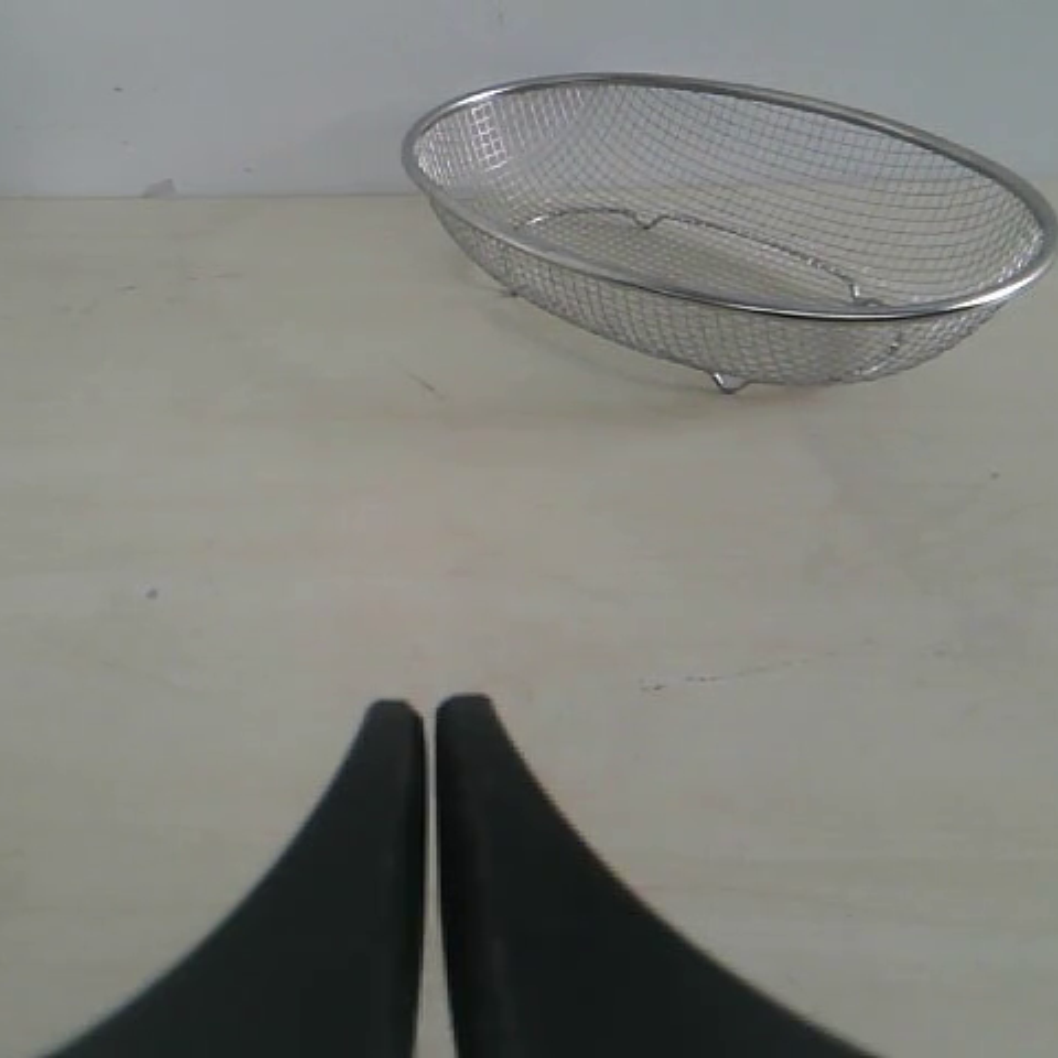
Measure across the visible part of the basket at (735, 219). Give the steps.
Actual size: about 27.6 cm
Edges: (411, 178), (1024, 293)
Apparent size = sqrt((1024 - 411)^2 + (293 - 178)^2) = 624 px
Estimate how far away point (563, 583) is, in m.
0.39
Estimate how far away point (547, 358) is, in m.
0.52
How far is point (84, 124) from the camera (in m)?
0.66
